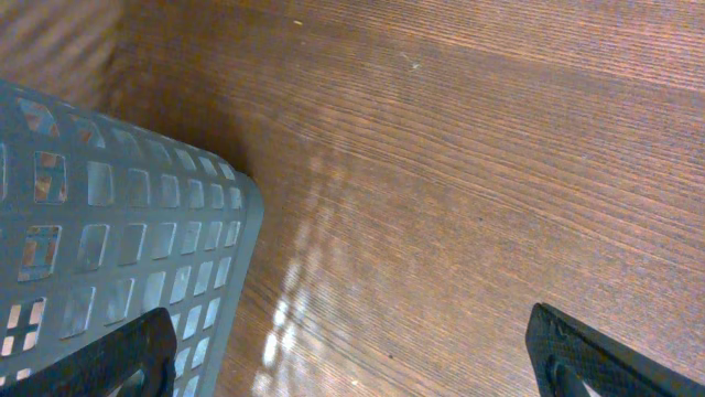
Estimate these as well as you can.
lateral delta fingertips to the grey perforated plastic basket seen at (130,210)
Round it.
12 centimeters left
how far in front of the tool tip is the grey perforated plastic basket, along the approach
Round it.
Around 10 centimeters
